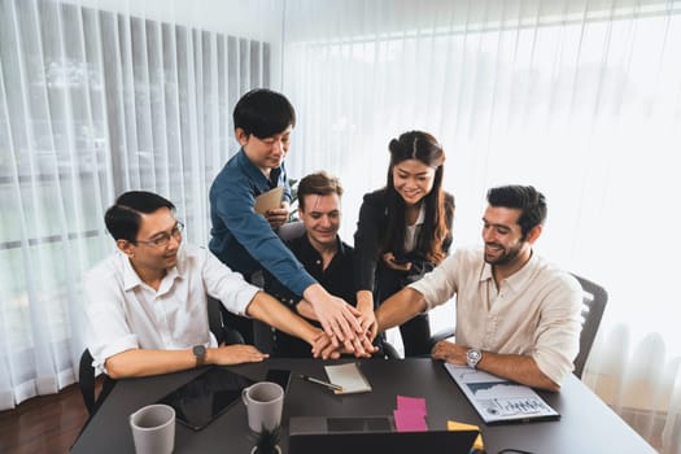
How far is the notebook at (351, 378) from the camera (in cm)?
132.2
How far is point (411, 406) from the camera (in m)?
1.212
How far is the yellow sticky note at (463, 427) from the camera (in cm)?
113.1
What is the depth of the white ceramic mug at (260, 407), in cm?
106.8
